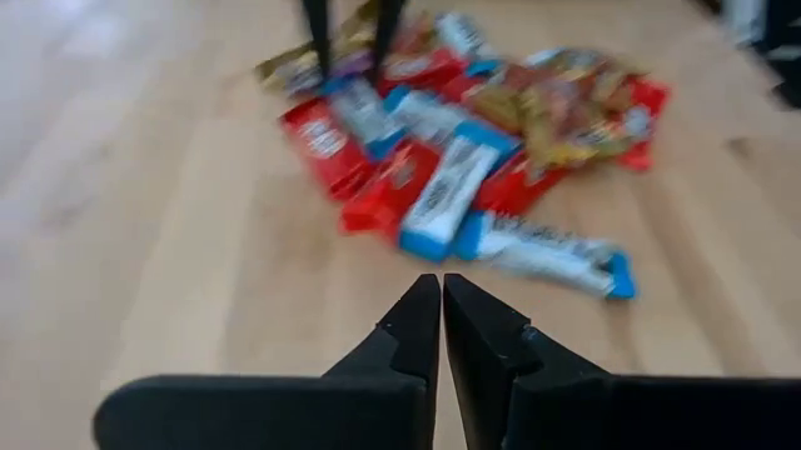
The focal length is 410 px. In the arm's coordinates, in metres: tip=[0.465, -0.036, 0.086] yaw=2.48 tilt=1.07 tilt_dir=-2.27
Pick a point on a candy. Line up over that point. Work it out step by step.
Candy: at (532, 250)
Going straight down, the gripper lands at: (414, 405)
Offset right in the picture ≈ 0.060 m
Offset up in the picture ≈ 0.072 m
Picture right, in the arm's axes = (cos(yaw), sin(yaw)) = (cos(2.48), sin(2.48)) = (-0.789, 0.614)
Picture up, in the arm's axes = (-sin(yaw), cos(yaw)) = (-0.614, -0.789)
Move = offset right × picture right + offset up × picture up = 0.060 × (-0.789, 0.614) + 0.072 × (-0.614, -0.789) = (-0.092, -0.020) m
New position = tip + move = (0.465, -0.036) + (-0.092, -0.020) = (0.373, -0.056) m
Distance to move = √((-0.092)² + (-0.020)²) = 0.094 m
Lined up before moving (within 0.02 m)? 0.094 ≥ 0.02, so no
